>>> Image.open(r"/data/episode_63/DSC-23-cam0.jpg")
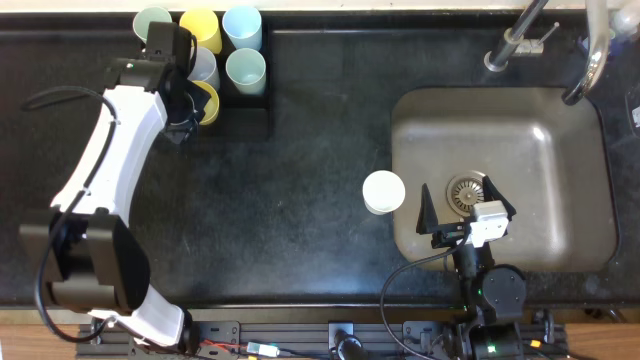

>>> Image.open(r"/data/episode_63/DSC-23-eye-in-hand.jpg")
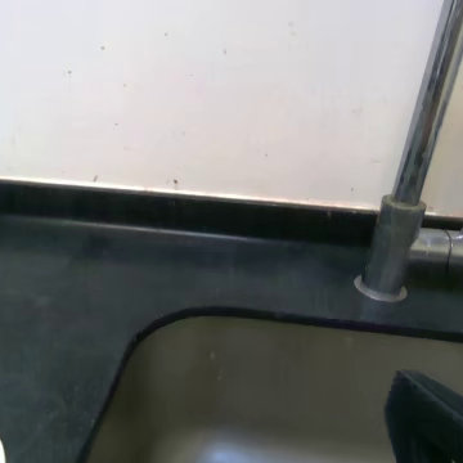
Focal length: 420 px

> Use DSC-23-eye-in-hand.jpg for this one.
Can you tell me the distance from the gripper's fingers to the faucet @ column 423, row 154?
13 inches.
